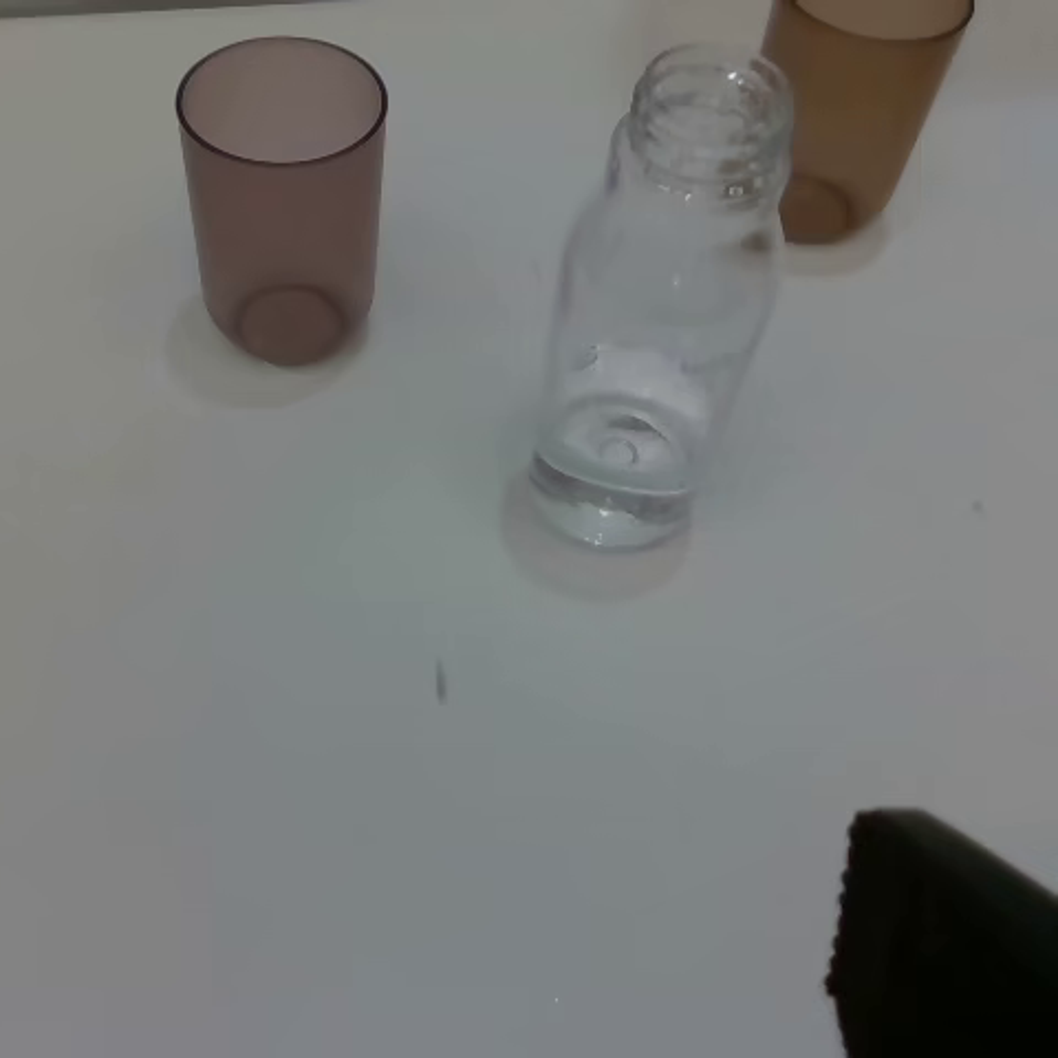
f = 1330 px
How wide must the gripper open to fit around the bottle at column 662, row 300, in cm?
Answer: about 5.7 cm
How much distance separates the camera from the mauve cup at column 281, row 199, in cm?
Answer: about 41.6 cm
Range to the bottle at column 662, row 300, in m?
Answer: about 0.359 m
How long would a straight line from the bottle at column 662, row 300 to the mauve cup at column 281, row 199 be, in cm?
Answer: about 12.7 cm
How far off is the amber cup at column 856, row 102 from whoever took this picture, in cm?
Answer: about 46.9 cm
